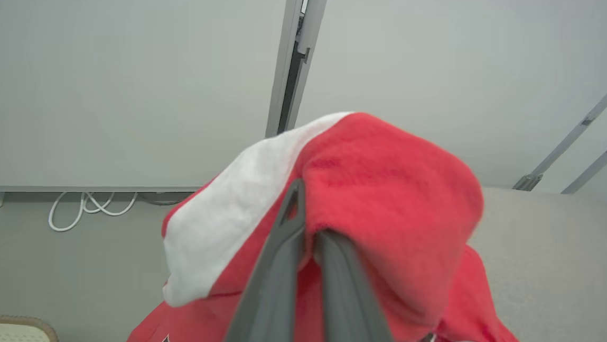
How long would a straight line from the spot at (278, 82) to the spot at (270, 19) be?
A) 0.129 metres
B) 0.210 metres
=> A)
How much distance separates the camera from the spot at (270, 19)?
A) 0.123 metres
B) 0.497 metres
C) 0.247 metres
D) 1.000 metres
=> B)
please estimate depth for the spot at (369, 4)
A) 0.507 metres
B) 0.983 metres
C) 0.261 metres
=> A)
